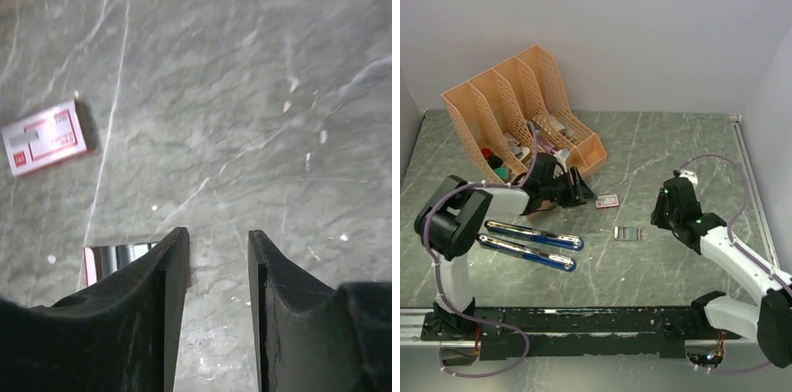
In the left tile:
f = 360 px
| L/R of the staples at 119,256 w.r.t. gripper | left |
